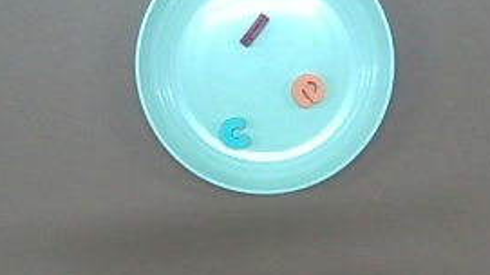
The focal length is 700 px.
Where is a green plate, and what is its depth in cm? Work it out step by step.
Position in the image: (228, 105)
Edge pixels: (136, 64), (393, 64)
Size in the image = 393 - 136 = 257 px
Actual size: about 19.6 cm
Distance = focal length * actual size / size in the image = 700 * 19.6 / 257 = 53.4 cm
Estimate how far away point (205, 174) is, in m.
0.545
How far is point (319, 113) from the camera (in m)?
0.556
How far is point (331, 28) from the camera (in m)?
0.548
